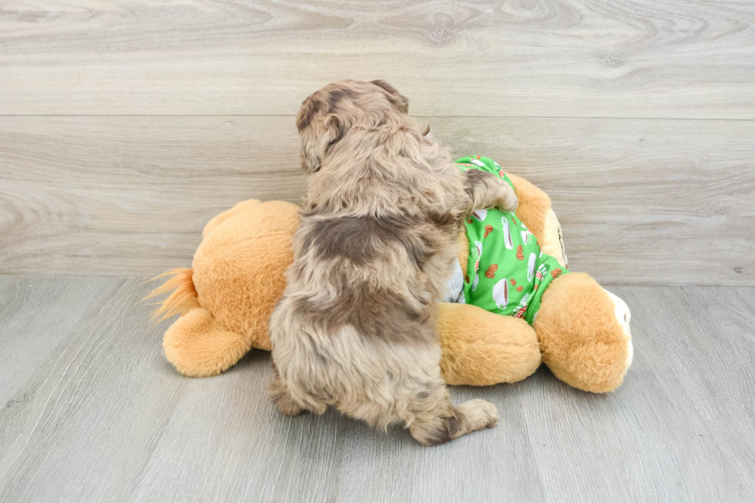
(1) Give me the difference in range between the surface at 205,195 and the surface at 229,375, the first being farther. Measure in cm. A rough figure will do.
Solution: 9 cm
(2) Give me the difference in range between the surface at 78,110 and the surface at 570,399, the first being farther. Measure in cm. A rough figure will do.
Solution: 10 cm
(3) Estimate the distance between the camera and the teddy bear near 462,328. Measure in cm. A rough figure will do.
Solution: 53 cm
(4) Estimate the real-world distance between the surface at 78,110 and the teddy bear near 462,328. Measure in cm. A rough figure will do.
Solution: 44 cm
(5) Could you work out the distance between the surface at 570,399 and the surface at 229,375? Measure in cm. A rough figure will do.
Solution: 30 cm
